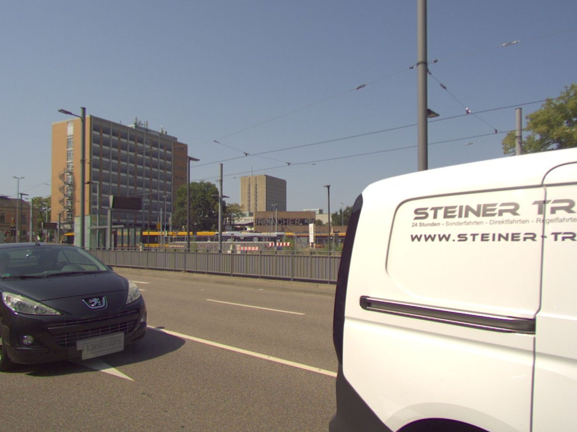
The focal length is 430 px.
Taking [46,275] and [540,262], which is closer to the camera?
[540,262]

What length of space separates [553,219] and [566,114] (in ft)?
1.26

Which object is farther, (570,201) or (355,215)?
(355,215)

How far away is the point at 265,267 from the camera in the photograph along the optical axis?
14227mm

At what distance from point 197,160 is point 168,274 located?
15.7ft

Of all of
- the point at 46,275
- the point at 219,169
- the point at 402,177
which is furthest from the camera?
the point at 219,169

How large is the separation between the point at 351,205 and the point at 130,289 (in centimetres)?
417

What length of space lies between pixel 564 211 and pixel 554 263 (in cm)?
21

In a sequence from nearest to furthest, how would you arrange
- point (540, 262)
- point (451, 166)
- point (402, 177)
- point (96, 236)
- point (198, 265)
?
1. point (540, 262)
2. point (451, 166)
3. point (402, 177)
4. point (198, 265)
5. point (96, 236)

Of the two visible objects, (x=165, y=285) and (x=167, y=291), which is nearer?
(x=167, y=291)

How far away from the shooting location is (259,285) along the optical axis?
13.9 meters

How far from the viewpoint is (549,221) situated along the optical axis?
5.27 ft

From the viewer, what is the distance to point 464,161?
6.24 feet

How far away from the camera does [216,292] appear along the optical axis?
1261 centimetres

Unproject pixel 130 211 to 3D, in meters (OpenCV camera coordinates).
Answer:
(-8.47, -0.21, 22.50)

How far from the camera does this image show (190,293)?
41.0 ft

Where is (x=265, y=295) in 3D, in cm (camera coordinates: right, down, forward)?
(-66, 220, 1202)

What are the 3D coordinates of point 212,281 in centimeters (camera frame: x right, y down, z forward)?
(-275, 230, 1520)

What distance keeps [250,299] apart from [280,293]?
187 centimetres

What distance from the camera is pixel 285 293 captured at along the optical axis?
12.7 m

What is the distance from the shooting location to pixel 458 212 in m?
1.83

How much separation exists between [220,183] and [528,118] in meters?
30.9

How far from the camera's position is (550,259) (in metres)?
1.58
